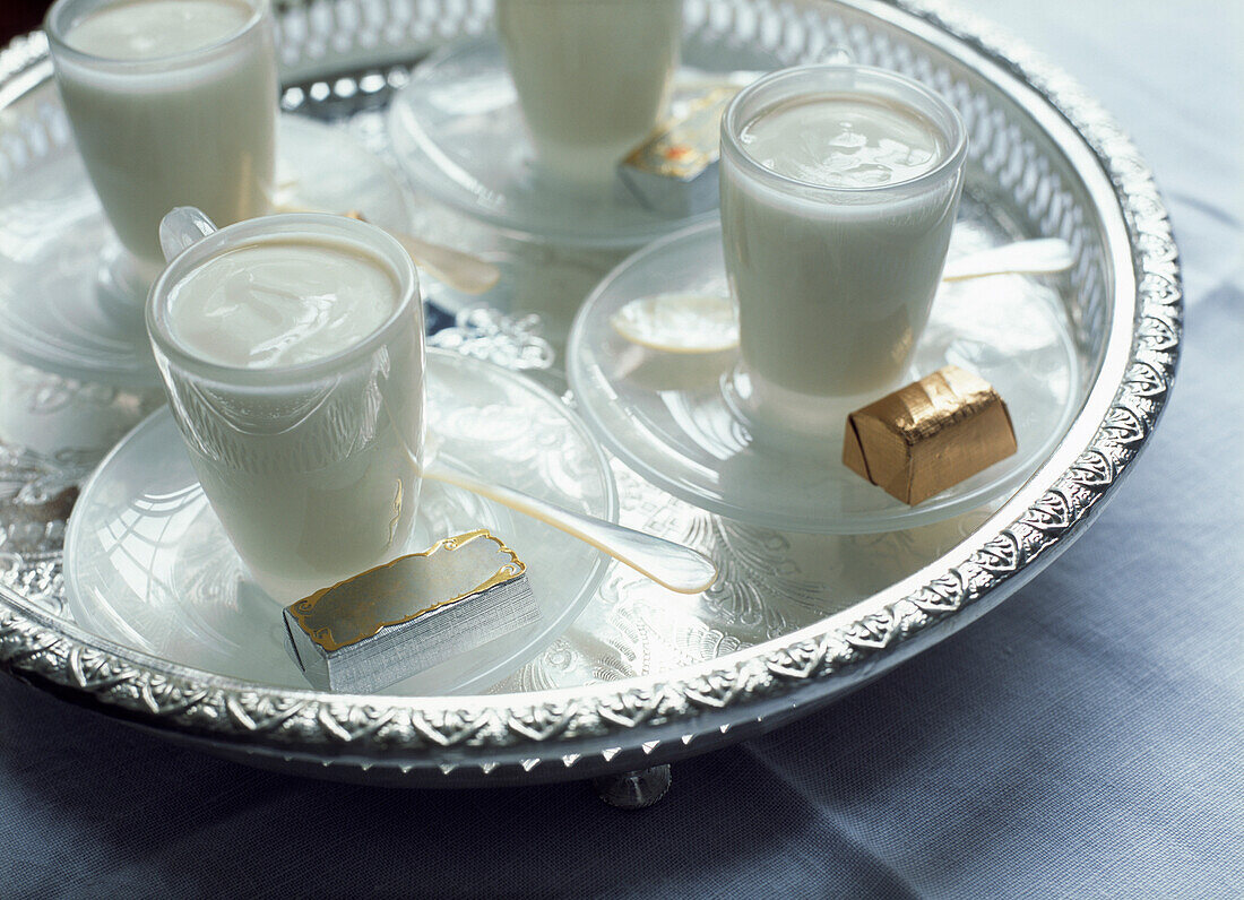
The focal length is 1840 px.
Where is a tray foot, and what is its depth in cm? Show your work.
Position in the image: (633, 787)
Edge pixels: (596, 793), (671, 781)
Span in the image = sqrt((671 - 596)**2 + (793 - 781)**2) = 76 px
Physical span ~ 1.6 cm
Depth = focal length * physical span / span in the image = 1840 * 1.6 / 76 = 38.7 cm
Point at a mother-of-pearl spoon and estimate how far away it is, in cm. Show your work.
Position in the image: (722, 320)
Edge pixels: (618, 331), (1069, 249)
Span in the image = sqrt((1069 - 618)**2 + (331 - 249)**2) = 458 px
Physical span ~ 11.5 cm
Depth = focal length * physical span / span in the image = 1840 * 11.5 / 458 = 46.2 cm
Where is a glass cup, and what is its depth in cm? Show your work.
Position in the image: (300, 417)
Edge pixels: (251, 221), (340, 578)
Span in the image = sqrt((340 - 251)**2 + (578 - 221)**2) = 368 px
Physical span ~ 7.5 cm
Depth = focal length * physical span / span in the image = 1840 * 7.5 / 368 = 37.5 cm
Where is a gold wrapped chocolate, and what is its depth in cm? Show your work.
Position in the image: (409, 613)
Edge pixels: (293, 655), (524, 573)
Span in the image = sqrt((524 - 293)**2 + (655 - 573)**2) = 245 px
Physical span ~ 5.0 cm
Depth = focal length * physical span / span in the image = 1840 * 5.0 / 245 = 37.6 cm
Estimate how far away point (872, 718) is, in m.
0.406
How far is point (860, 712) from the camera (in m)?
0.407
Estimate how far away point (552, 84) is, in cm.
50.5
